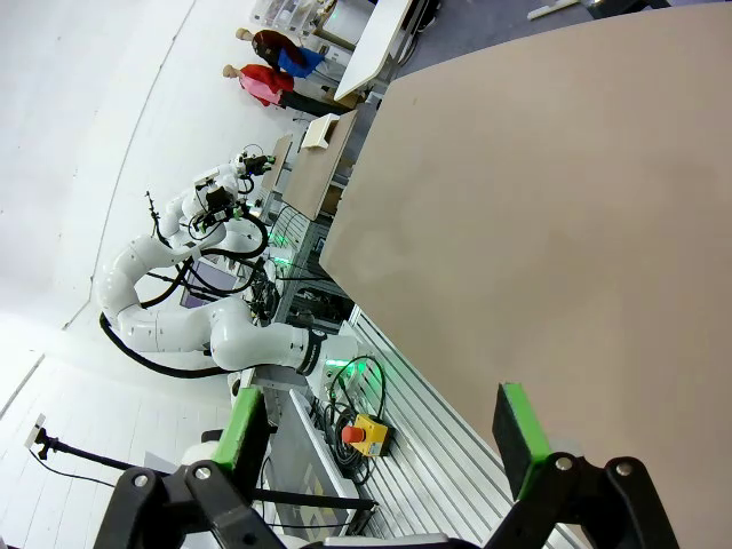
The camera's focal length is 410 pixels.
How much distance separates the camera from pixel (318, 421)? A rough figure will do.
119 centimeters
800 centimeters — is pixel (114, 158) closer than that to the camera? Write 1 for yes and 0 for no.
1
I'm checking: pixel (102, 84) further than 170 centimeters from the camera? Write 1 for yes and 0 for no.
1
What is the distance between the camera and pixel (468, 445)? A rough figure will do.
66 centimeters
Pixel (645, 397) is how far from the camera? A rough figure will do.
30 centimeters
